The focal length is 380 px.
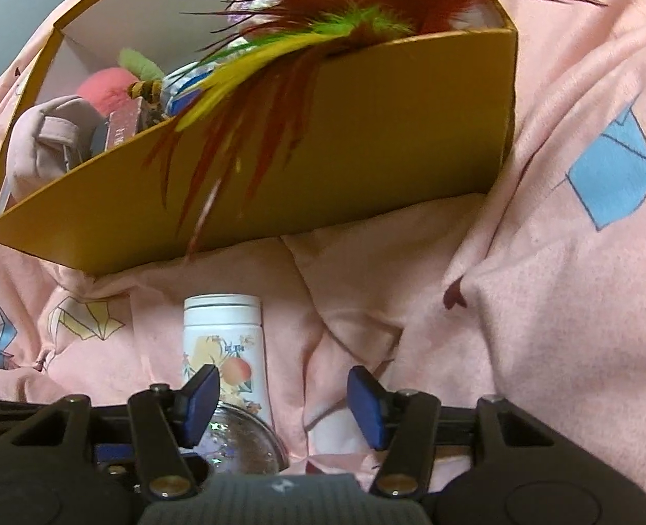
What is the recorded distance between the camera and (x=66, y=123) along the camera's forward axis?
0.19 m

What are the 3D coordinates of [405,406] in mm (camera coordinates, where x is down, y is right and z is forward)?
(37, 22, 94)

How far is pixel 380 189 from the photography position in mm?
193

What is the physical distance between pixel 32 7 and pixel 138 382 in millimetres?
1762

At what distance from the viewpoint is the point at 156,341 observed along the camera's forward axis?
0.23 metres

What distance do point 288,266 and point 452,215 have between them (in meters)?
0.10

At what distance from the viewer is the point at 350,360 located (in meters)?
0.20

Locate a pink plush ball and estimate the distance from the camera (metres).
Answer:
[106,85], 0.257 metres

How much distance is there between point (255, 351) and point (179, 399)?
112mm

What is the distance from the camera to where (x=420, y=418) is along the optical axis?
3.22 inches

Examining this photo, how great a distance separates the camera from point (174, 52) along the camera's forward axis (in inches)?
12.52

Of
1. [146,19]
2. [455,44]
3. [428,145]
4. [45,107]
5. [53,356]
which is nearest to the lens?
[455,44]

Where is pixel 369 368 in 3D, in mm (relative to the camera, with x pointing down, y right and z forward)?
(54, 25, 195)

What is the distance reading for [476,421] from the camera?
8.1 centimetres

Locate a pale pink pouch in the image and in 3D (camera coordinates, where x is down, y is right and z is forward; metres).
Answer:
(45, 141), at (-0.075, -0.163, 0.179)

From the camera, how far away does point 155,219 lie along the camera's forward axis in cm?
19.4

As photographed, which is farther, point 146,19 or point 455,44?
point 146,19

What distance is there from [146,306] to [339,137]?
0.18 m

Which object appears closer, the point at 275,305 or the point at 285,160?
the point at 285,160
